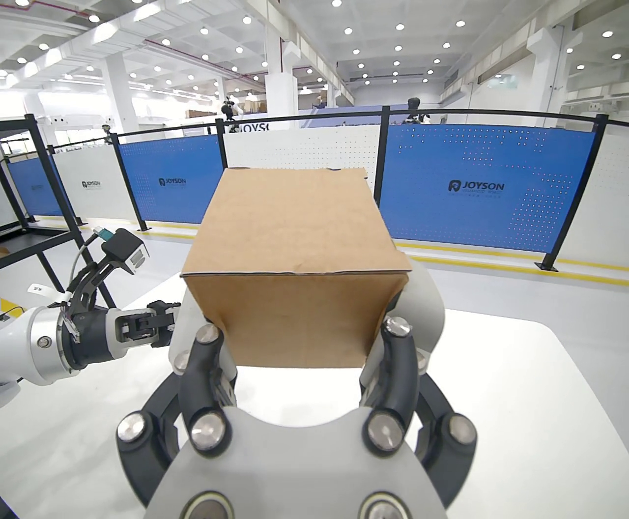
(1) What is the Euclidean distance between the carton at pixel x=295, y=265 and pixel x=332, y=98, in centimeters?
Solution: approximately 664.8cm
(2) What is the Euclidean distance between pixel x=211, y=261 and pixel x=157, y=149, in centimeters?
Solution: approximately 249.9cm
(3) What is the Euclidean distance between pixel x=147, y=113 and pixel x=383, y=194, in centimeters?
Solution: approximately 549.7cm
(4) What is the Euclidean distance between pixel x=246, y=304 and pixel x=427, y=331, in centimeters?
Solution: approximately 6.7cm
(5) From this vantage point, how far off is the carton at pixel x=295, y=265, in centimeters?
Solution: approximately 8.4cm
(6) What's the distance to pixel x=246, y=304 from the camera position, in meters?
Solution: approximately 0.092m
